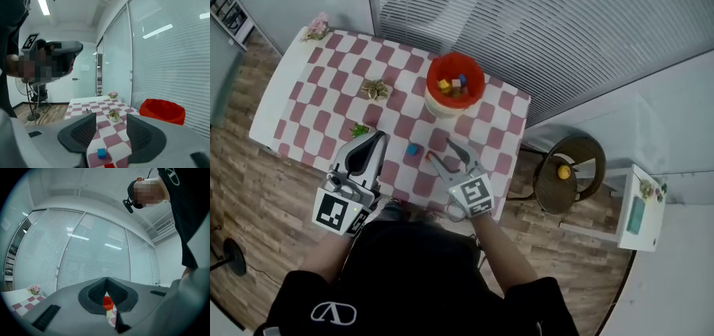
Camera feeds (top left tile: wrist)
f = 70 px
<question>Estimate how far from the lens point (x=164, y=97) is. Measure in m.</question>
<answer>0.39m</answer>
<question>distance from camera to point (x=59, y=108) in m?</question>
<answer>2.11m</answer>
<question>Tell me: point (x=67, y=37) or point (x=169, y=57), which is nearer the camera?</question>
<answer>point (x=169, y=57)</answer>
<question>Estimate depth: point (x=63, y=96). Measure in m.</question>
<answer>2.35m</answer>
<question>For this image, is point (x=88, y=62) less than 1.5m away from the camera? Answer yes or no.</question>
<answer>no</answer>
